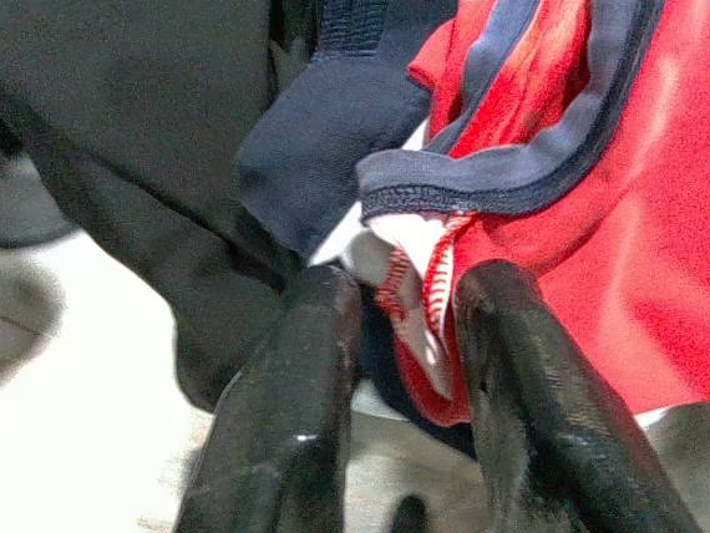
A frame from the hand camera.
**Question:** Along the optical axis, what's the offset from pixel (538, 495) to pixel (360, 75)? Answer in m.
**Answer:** 0.113 m

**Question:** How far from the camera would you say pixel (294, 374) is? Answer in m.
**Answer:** 0.064 m

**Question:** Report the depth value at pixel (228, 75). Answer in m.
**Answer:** 0.201 m

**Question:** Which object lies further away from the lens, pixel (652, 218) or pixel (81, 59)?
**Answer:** Pixel (81, 59)

